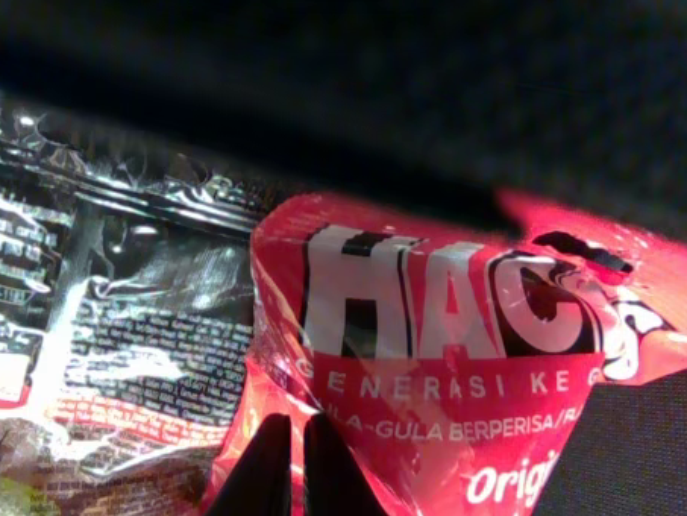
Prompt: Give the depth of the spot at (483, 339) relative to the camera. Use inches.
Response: 4.3 inches.

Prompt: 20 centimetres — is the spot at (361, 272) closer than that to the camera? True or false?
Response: True.

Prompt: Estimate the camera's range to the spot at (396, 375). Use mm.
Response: 101 millimetres.

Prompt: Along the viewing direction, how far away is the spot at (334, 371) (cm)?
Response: 9.9 centimetres.

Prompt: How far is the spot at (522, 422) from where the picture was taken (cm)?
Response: 10.6 centimetres.

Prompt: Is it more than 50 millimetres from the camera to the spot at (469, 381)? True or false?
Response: True.

